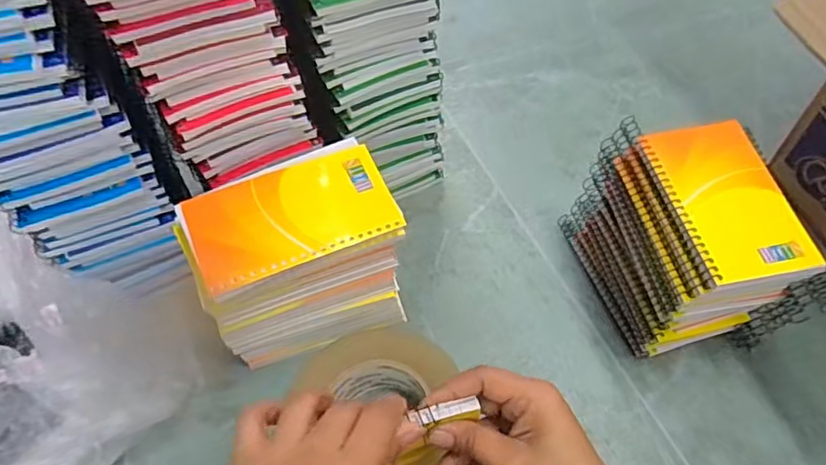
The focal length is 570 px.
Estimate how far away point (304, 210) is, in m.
0.380
